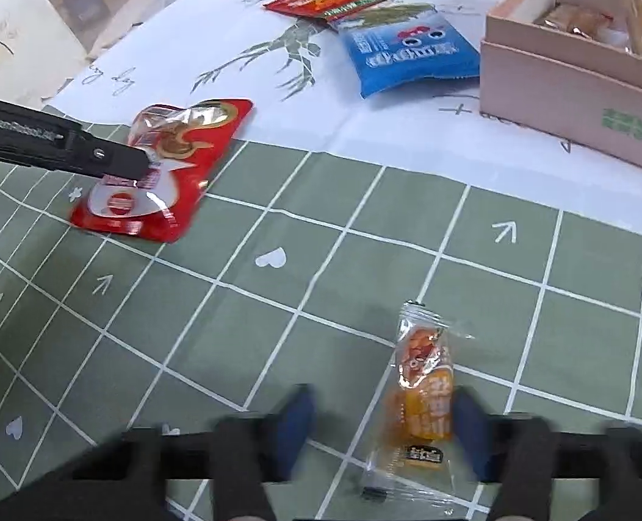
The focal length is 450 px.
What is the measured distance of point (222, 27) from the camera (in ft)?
1.418

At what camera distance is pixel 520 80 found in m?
0.226

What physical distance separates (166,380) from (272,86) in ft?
0.756

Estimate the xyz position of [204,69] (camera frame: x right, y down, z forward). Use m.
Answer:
(-0.108, -0.171, 0.375)

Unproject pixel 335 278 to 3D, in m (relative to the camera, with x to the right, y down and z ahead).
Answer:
(0.007, 0.008, 0.210)

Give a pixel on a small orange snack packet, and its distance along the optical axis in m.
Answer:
(421,393), 0.129 m

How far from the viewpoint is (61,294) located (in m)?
0.247

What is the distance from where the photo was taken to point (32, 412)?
20.1 cm

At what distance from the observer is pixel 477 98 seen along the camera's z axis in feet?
0.884

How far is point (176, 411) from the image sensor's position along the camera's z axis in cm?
18.6

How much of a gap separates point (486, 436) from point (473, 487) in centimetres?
7.2

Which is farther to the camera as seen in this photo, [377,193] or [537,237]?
[377,193]

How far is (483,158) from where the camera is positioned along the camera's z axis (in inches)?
9.35

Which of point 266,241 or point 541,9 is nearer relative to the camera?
point 266,241

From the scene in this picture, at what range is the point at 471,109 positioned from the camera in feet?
0.866

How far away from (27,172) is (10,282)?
0.138 meters

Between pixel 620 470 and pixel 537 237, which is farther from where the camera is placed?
pixel 537 237

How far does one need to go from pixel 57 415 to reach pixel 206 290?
0.105 meters
